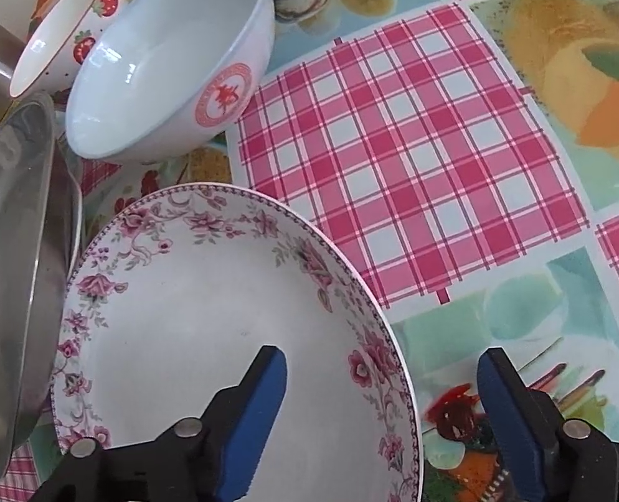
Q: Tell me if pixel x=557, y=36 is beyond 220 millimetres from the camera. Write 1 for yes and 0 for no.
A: 0
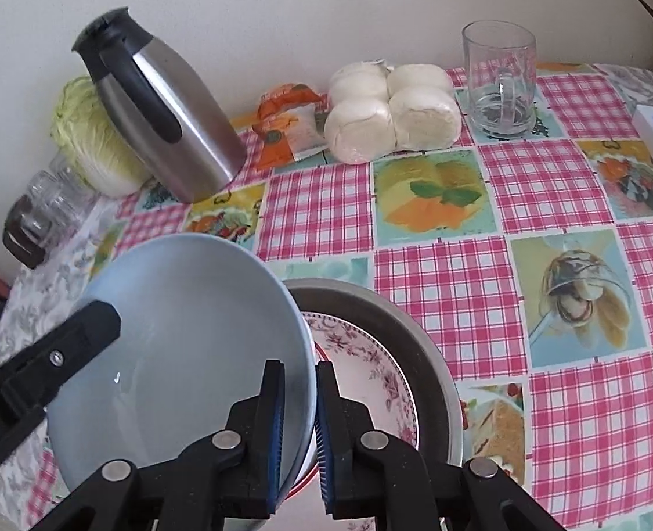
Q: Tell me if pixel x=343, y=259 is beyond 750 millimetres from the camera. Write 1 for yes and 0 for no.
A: 0
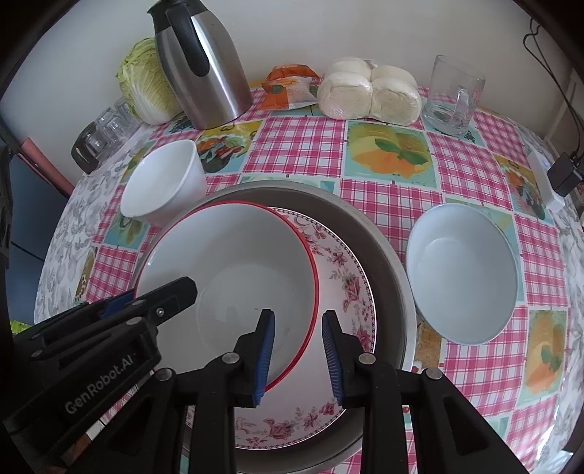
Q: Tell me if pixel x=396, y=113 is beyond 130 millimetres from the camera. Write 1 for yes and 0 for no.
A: 1
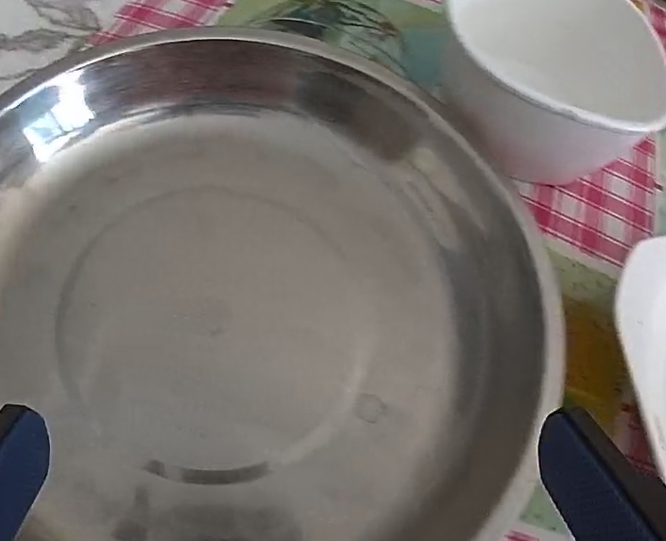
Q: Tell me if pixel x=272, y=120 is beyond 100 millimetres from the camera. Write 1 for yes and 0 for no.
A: 1
